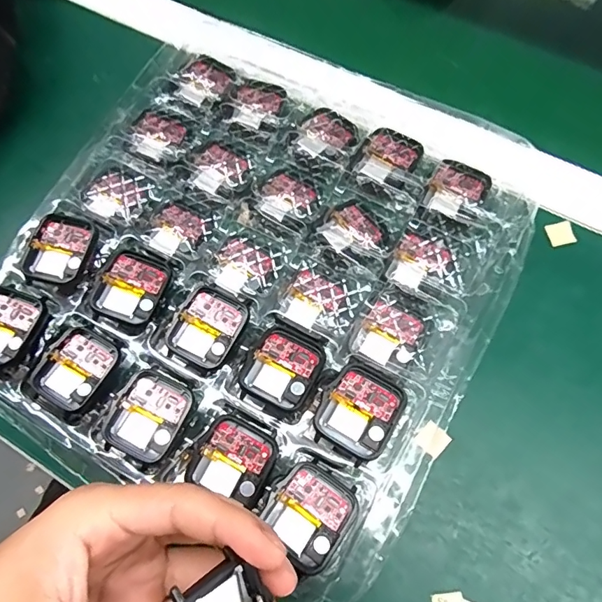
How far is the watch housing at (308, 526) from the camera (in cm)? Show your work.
Endpoints: (350, 489), (295, 569)
Actual size ≈ 4.7 cm
Size in pixels = √((350 − 295)² + (569 − 489)²) = 97 px
Focal length ≈ 440 px
Depth = focal length × actual size ÷ size in pixels = 440 × 4.7 ÷ 97 = 21.3 cm
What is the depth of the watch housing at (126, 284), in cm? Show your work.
Endpoints: (145, 255), (114, 319)
Actual size ≈ 4.1 cm
Size in pixels = √((145 − 114)² + (319 − 255)²) = 71 px
Depth = focal length × actual size ÷ size in pixels = 440 × 4.1 ÷ 71 = 25.4 cm
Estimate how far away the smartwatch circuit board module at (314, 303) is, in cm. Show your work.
Endpoints: (286, 288), (353, 316)
Actual size ≈ 4.3 cm
Size in pixels = √((353 − 286)² + (316 − 288)²) = 73 px
Depth = focal length × actual size ÷ size in pixels = 440 × 4.3 ÷ 73 = 25.9 cm
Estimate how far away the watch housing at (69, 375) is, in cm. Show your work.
Endpoints: (98, 335), (49, 402)
Actual size ≈ 4.7 cm
Size in pixels = √((98 − 49)² + (402 − 335)²) = 83 px
Depth = focal length × actual size ÷ size in pixels = 440 × 4.7 ÷ 83 = 24.9 cm
